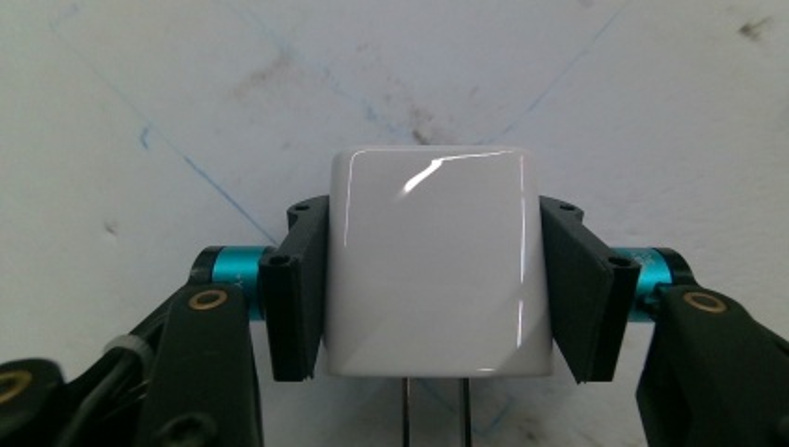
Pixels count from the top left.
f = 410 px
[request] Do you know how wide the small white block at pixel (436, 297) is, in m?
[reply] 0.047m
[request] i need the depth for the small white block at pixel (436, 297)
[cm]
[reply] 8.6cm
